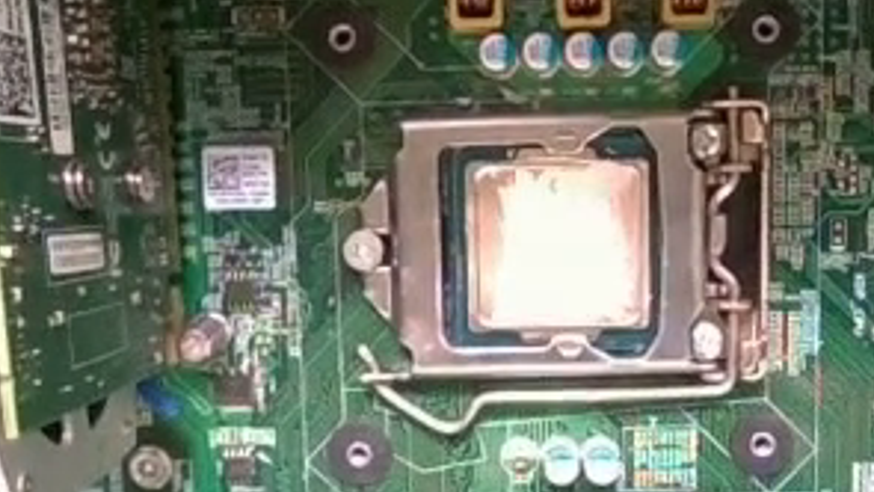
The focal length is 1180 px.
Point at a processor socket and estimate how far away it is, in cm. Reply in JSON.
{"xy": [525, 244], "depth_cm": 20.7}
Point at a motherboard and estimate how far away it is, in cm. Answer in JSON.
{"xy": [309, 123], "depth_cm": 21.0}
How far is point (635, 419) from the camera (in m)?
0.218
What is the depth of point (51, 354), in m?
0.156
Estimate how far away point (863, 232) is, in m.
0.213
